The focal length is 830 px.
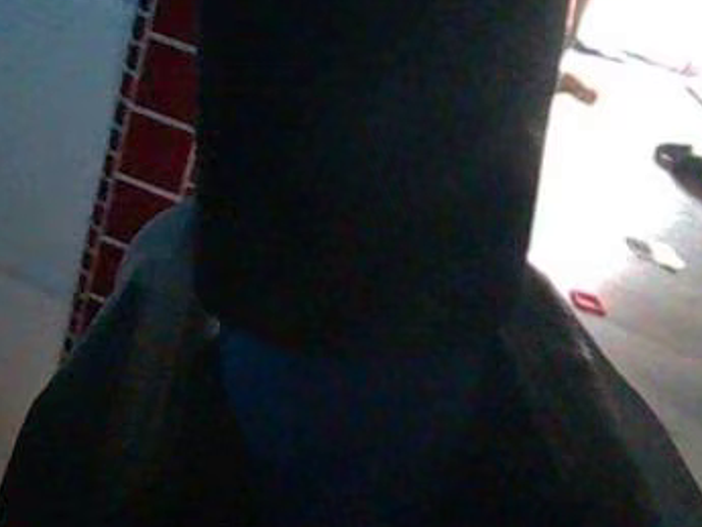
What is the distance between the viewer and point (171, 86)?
470mm

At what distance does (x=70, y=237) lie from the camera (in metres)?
0.55

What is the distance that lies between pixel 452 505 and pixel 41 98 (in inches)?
19.68

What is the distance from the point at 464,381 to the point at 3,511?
0.04m

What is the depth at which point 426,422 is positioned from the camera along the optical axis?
2.63 inches

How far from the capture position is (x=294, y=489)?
0.220ft

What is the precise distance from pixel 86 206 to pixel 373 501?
0.51 meters

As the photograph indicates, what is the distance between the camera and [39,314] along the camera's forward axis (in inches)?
23.19

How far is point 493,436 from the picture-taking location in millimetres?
69

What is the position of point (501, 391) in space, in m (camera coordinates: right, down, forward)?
(0.011, 0.010, 0.068)

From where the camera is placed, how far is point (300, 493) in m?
0.07

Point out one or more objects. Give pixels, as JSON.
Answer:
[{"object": "broom", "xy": [399, 13]}]

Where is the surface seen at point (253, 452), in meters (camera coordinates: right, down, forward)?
(-0.008, 0.015, 0.066)

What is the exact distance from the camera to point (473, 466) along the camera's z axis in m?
0.07
